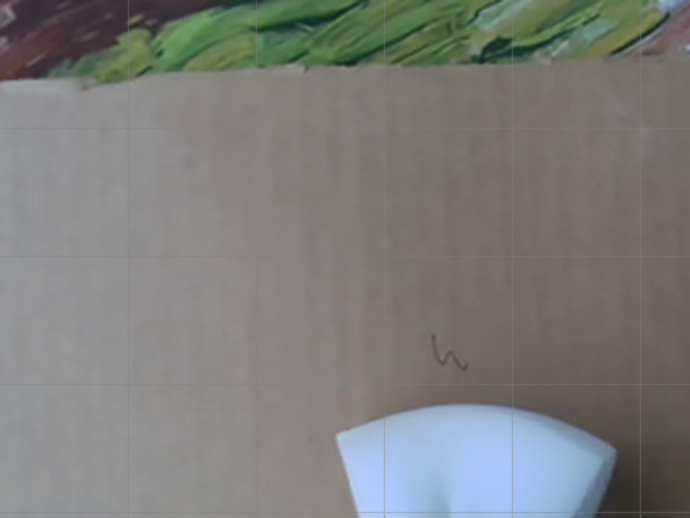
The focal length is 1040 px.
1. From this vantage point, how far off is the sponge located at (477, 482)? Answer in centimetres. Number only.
19.5
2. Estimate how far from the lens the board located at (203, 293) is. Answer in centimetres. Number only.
29.3
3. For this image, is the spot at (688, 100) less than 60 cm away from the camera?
yes
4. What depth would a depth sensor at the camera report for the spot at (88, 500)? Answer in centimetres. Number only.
29.3
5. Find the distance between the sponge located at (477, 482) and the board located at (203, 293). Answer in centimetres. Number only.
12.2
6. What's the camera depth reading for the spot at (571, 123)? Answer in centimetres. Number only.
28.4
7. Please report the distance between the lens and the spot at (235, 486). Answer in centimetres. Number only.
28.8
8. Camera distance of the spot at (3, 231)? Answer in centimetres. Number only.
30.2
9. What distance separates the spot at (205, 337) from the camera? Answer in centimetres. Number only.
29.2
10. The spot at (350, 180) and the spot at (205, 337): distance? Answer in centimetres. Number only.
5.8
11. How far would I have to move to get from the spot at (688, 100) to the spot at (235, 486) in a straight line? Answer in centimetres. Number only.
16.4
